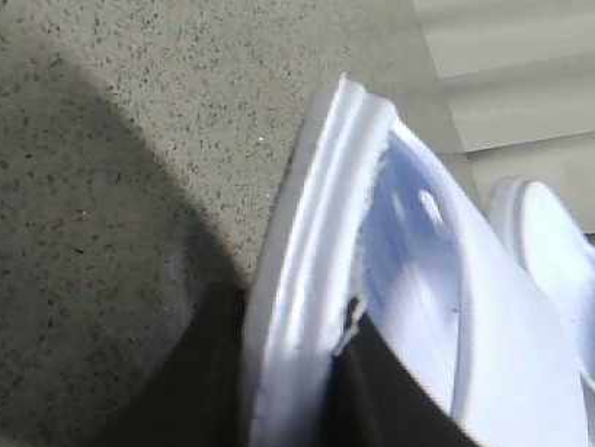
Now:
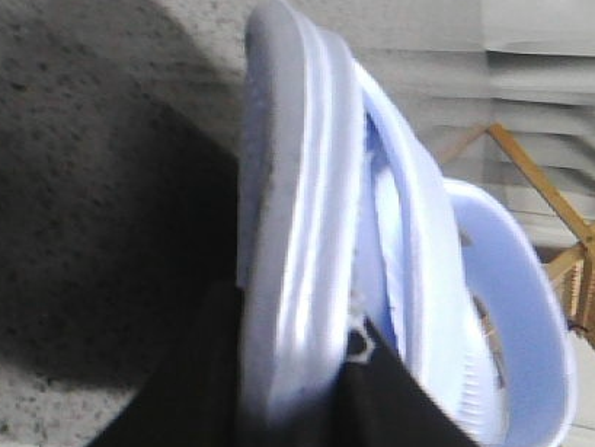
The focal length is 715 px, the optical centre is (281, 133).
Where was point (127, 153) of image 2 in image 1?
[160, 303]
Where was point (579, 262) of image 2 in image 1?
out of view
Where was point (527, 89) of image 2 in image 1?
hidden
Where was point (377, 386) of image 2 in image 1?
on the gripper
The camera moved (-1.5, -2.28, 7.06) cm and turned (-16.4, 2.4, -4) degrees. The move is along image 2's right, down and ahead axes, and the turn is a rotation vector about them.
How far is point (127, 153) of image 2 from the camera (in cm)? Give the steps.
In image 1: (160, 303)
Lens distortion: small
With the camera's turn undone = (160, 303) rotated by (16.4, -2.4, 4) degrees = (128, 86)
Parallax in y = 86 − 153 = -67 px
Pixels from centre = 86 − 133 = -47 px
Depth = (focal length × move down − pixels from centre × move ahead) ÷ parallax = (715 × (-2.28) − (-47) × 7.06) ÷ (-67) = (-1630.2 − (-331.82)) ÷ (-67) = -1298.38 ÷ (-67) = 19.4 cm
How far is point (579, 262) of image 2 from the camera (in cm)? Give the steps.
In image 1: out of view, so can't triangulate
Estimated depth ≈ 89.0 cm
